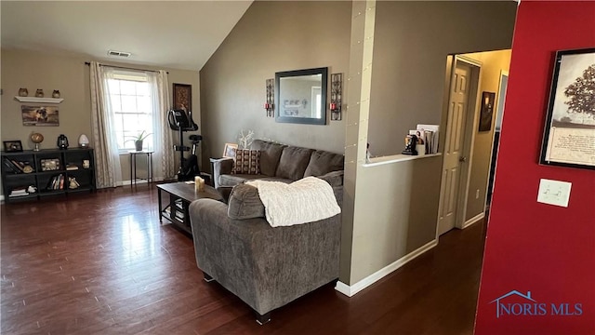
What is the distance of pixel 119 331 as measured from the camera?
2115mm

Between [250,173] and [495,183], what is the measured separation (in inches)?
149

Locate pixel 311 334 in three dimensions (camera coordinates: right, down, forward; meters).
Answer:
(0.09, 1.09, 2.12)

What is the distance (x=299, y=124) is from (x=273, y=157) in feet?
2.18

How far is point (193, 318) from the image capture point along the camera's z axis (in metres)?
2.26

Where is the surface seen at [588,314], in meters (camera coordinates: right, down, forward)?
(1.37, 0.69, 1.52)

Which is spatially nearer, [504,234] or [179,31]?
[504,234]

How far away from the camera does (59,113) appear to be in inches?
215

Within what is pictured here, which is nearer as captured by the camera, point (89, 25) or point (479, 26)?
point (479, 26)

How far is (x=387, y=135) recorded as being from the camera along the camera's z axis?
3826 mm

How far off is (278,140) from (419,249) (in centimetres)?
294

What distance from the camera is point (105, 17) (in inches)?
188

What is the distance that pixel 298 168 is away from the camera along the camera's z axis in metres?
4.69

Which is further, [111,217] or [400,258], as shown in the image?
[111,217]

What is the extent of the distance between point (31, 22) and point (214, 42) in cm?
276

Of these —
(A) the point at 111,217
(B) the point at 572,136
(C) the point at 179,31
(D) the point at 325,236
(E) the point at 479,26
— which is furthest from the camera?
(C) the point at 179,31

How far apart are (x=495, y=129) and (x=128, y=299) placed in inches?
181

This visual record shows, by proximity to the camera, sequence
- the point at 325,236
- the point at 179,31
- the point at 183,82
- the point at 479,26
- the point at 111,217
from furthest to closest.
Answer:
the point at 183,82
the point at 179,31
the point at 111,217
the point at 479,26
the point at 325,236

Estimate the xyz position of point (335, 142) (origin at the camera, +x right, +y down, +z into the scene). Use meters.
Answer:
(0.52, -0.34, 4.52)

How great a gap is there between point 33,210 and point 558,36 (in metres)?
5.95

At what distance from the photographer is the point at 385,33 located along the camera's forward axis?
3.74 m

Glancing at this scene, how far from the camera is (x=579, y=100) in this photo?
56.9 inches

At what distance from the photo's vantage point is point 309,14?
183 inches
